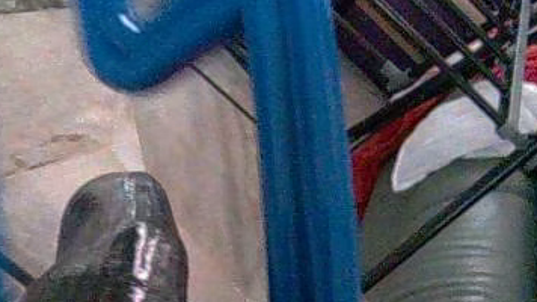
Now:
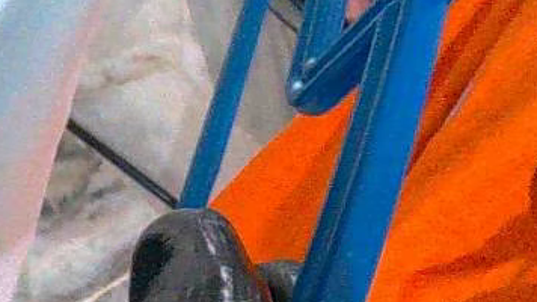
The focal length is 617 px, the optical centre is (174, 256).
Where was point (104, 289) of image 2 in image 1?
out of view
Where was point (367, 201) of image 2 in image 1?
moved
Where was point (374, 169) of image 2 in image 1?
moved
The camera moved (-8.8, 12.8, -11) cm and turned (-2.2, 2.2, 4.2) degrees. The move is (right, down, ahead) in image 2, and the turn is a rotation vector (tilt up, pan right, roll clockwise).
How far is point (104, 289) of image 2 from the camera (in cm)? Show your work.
Match in image 1: out of view, so can't triangulate
Depth ≈ 86.8 cm
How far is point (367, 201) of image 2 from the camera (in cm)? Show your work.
Match in image 1: it moved, so can't triangulate
Depth ≈ 7.0 cm
